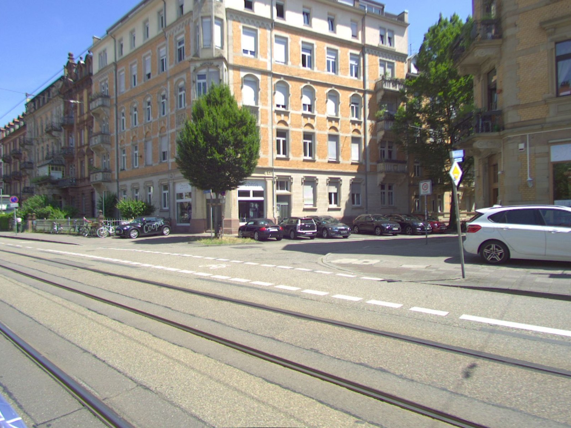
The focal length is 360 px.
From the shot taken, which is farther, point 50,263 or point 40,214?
point 40,214

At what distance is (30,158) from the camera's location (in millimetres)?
53171

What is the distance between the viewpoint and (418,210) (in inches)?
1471

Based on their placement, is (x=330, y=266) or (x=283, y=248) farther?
(x=283, y=248)

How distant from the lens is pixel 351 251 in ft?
49.4

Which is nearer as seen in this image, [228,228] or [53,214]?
[228,228]

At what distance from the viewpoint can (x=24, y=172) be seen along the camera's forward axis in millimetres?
53214

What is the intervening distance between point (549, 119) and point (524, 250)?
6.76m

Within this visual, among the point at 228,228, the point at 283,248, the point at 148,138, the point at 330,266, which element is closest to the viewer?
the point at 330,266

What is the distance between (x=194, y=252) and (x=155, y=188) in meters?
17.8

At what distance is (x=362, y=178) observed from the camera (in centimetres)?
3331

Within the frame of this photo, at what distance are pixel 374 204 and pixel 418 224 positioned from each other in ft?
22.9

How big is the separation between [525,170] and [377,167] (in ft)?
66.1

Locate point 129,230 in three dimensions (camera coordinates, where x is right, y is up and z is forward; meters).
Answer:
(-10.44, -1.06, 23.26)

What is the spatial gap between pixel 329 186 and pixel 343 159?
2754mm

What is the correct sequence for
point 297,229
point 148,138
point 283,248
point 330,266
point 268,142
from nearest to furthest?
1. point 330,266
2. point 283,248
3. point 297,229
4. point 268,142
5. point 148,138

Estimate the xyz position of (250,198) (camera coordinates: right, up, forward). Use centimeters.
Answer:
(-324, 137, 3243)

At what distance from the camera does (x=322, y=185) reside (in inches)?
1226

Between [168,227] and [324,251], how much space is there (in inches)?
549

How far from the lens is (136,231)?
23735 mm

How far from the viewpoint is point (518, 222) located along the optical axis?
9820 mm

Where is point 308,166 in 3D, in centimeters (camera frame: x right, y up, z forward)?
(197, 396, 3040)

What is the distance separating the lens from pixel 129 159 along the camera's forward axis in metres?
33.7
